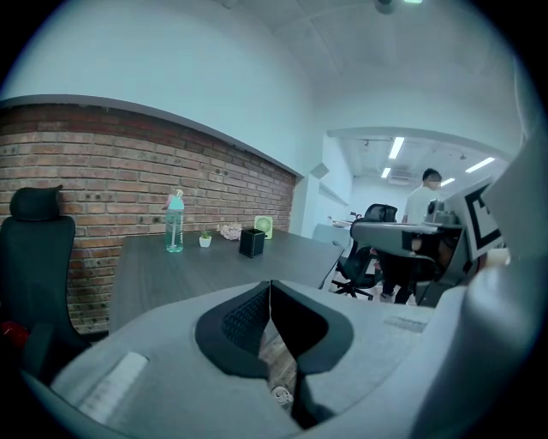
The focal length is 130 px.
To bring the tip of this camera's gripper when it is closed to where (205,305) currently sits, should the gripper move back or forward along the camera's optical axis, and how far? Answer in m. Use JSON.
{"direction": "back", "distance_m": 0.043}

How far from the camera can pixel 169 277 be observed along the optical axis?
327mm

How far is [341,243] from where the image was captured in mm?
2005

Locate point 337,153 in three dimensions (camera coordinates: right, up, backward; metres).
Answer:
(1.671, 1.595, -2.845)

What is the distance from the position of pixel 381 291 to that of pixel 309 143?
7.805 feet

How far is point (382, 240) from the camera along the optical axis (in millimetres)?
117

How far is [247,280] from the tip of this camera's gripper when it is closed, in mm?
349

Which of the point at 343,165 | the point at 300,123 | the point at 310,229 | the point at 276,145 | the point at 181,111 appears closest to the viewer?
the point at 181,111

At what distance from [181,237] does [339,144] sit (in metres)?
3.821

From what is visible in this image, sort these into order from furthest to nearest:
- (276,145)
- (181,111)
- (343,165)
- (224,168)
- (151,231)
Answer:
(343,165) → (276,145) → (224,168) → (151,231) → (181,111)

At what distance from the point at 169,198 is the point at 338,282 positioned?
5.890 feet

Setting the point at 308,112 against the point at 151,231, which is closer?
the point at 151,231

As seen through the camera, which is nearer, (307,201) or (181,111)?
(181,111)

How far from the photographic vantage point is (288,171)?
1.573 meters

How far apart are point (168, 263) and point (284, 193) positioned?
4.609ft

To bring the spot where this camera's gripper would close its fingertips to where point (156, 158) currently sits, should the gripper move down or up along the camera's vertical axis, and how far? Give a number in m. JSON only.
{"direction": "up", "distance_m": 0.394}

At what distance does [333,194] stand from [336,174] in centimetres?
48.7

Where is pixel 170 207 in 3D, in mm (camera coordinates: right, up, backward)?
(-416, 40, -459)

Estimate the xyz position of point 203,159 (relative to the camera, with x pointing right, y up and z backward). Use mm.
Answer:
(-462, 394, -784)

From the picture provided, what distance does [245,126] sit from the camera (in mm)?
828

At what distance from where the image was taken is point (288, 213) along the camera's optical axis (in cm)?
173.4

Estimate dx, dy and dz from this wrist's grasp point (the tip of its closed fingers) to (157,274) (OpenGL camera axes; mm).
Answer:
(-377, -133, -208)

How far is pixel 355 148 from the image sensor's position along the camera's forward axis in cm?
317.9

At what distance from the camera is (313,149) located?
154.9 centimetres

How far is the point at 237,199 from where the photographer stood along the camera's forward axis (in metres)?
1.071

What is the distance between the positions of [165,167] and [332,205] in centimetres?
353.9

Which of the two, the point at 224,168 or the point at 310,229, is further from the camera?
the point at 310,229
